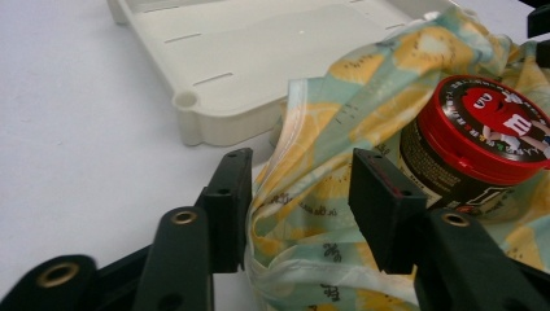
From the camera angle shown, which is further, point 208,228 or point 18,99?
point 18,99

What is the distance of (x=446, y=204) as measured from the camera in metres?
0.149

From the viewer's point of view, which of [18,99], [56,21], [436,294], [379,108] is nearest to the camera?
[436,294]

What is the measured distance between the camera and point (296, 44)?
0.283m

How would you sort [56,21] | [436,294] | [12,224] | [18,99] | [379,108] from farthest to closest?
[56,21]
[18,99]
[12,224]
[379,108]
[436,294]

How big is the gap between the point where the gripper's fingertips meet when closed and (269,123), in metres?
0.096

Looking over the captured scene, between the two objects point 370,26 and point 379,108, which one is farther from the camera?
point 370,26

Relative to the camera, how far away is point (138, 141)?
7.64 inches

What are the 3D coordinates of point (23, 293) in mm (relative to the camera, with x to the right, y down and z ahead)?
(-45, 25, 50)

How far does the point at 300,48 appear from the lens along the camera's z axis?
11.04 inches

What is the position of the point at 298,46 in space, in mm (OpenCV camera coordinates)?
(24, -111, 283)

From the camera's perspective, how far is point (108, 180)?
0.573ft

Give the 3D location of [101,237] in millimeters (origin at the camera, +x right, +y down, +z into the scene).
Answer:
(-96, 46, 155)

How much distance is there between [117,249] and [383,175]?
0.475 feet

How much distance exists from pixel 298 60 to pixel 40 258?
0.240m

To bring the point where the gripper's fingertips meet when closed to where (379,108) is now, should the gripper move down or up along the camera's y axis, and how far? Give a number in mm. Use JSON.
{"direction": "up", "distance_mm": 30}

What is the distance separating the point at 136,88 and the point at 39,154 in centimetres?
8.0

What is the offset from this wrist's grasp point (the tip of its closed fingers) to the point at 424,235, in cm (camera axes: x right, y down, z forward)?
(2.7, 1.2, -4.6)

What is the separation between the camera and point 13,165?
173mm

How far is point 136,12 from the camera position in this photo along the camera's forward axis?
0.276m

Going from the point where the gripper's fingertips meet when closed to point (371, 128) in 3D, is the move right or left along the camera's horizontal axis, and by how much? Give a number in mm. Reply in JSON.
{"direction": "right", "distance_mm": 35}

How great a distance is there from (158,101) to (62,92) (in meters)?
0.070

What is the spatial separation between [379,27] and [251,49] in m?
0.163

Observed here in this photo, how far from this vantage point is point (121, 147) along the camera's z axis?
190mm

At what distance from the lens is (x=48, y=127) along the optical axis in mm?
191

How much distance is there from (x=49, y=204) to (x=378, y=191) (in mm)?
181
